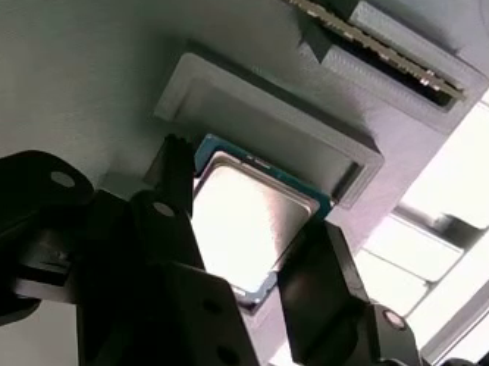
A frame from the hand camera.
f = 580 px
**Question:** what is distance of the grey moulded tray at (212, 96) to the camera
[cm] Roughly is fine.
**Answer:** ~14 centimetres.

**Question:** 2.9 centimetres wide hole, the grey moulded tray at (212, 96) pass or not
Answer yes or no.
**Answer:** Yes.

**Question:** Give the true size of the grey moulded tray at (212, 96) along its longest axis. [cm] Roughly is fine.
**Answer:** ~6 centimetres.

